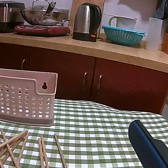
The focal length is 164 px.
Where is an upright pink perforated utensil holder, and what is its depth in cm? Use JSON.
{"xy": [23, 96], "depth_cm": 42.9}
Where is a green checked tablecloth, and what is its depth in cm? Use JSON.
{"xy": [99, 138], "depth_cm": 42.3}
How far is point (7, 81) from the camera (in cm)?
41.5
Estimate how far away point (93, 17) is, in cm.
87.7
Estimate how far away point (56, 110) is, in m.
0.553
